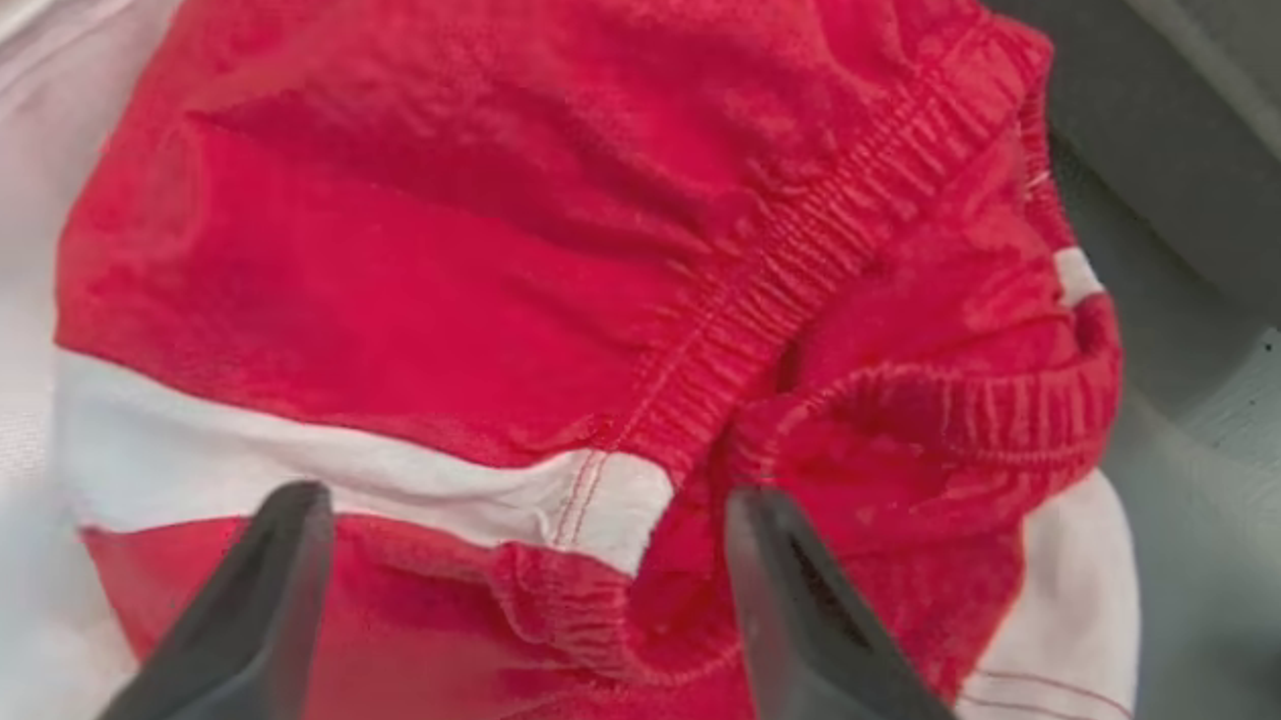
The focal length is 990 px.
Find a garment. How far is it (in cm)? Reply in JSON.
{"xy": [568, 236], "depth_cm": 18.8}
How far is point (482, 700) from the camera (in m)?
0.21
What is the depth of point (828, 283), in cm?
17.8
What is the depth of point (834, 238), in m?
0.17
